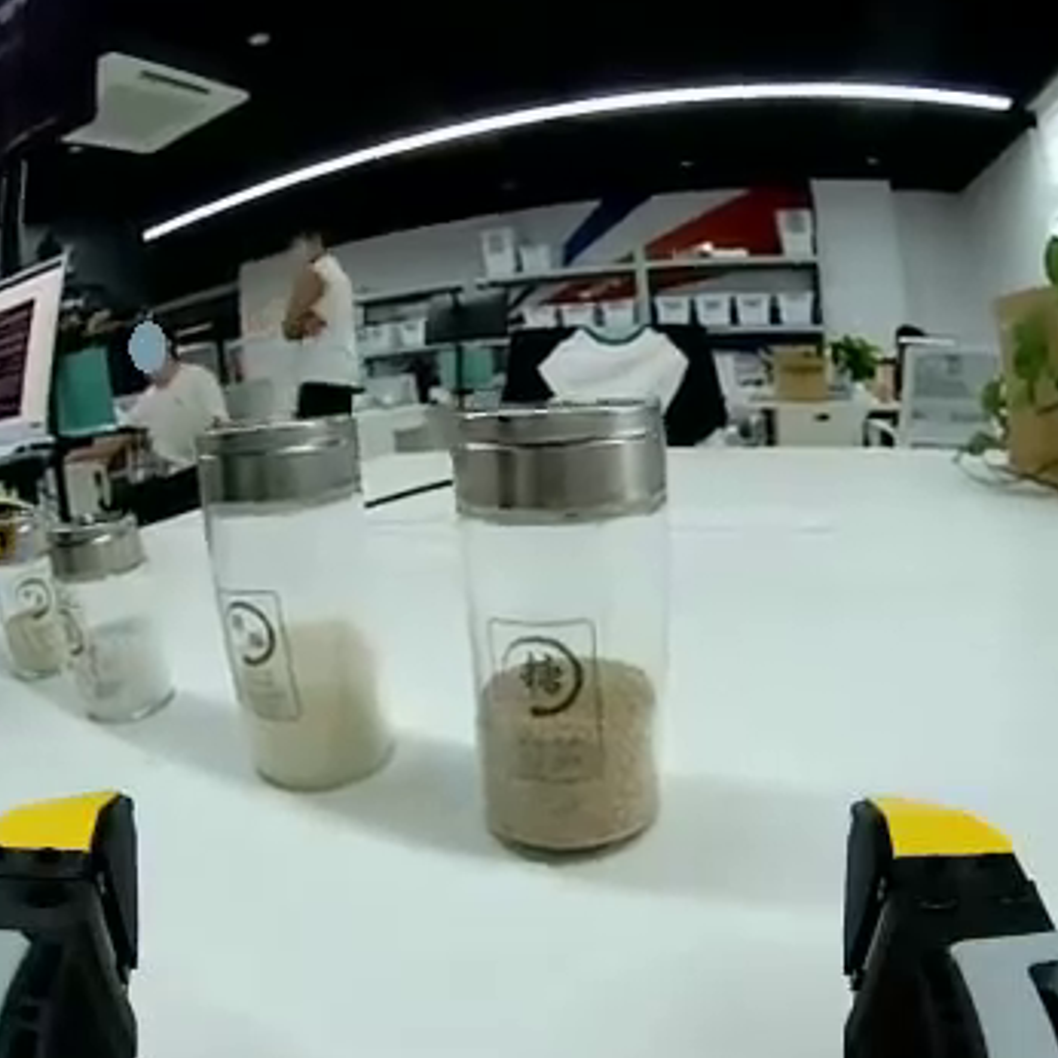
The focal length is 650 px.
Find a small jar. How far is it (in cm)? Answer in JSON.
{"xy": [564, 487], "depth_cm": 13.7}
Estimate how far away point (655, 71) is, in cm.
292.7
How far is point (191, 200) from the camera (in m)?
3.80
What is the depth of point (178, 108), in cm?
247.9
